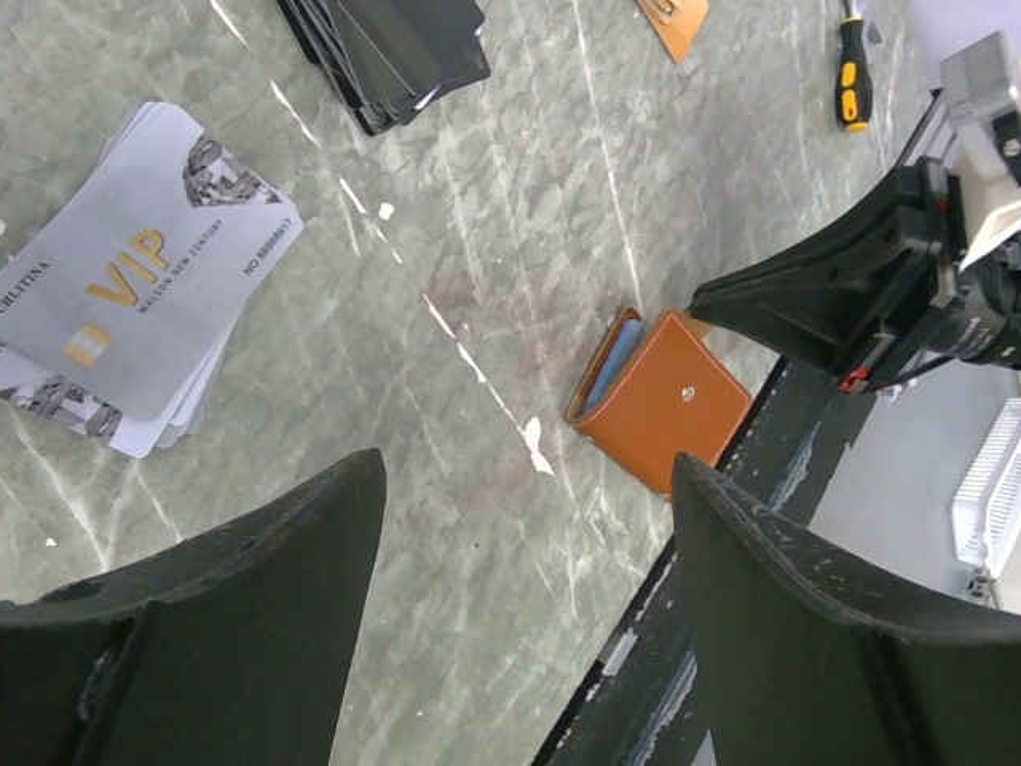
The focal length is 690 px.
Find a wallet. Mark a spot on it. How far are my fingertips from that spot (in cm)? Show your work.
Where the fingertips would meet: at (526, 468), depth ≈ 14.9 cm
Wallet: at (662, 402), depth ≈ 36.7 cm
Ahead = object depth - fingertip depth = 36.7 - 14.9 = 21.8 cm
Right of the fingertips ≈ 6.3 cm
Down from the fingertips ≈ -0.9 cm
Straight-line distance = sqrt(ahead^2 + right^2 + down^2) = sqrt(21.8^2 + 6.3^2 + (-0.9)^2) = 22.7 cm
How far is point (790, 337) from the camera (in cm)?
36.9
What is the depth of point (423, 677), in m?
0.306
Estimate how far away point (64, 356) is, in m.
0.196
